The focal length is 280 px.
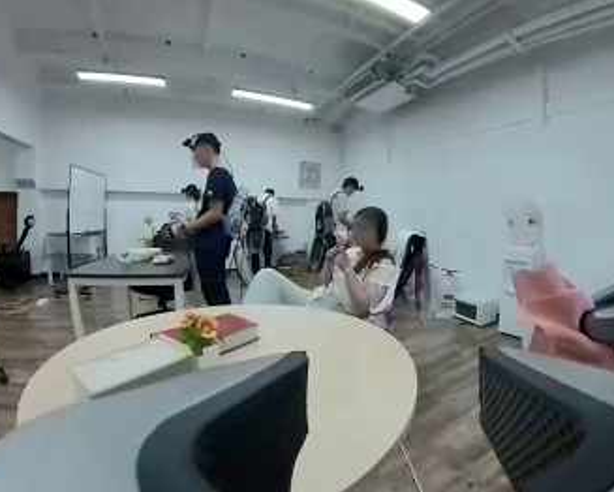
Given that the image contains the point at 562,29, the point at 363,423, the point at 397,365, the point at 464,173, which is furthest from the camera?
the point at 464,173

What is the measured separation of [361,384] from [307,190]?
5.41 m

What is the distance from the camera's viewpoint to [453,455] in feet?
3.66

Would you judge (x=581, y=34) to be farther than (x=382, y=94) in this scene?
No

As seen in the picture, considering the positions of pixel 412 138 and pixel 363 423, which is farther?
pixel 412 138

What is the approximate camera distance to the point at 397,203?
4.22 meters

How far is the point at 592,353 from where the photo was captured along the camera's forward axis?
0.15 meters

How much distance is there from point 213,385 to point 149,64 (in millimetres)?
5076

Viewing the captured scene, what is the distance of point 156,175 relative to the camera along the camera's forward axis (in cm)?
486.4

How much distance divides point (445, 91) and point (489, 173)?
140.9cm

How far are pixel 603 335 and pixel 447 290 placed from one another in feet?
10.92

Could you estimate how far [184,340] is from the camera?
0.69 metres

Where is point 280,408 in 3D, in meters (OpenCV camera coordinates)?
(-0.011, 0.053, 0.091)

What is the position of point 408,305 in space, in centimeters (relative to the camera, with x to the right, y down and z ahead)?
(125.8, 78.4, 346.0)

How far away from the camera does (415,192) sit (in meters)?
3.79

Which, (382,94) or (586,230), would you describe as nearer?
(586,230)

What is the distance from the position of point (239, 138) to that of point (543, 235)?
5.08 metres

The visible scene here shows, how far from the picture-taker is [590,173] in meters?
1.58

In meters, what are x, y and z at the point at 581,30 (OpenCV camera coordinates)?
(2.031, -1.711, 1.155)

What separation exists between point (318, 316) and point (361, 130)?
4858 mm

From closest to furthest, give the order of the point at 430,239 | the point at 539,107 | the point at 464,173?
the point at 539,107, the point at 464,173, the point at 430,239

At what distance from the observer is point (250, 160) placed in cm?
535.4

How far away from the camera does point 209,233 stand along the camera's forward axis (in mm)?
2206
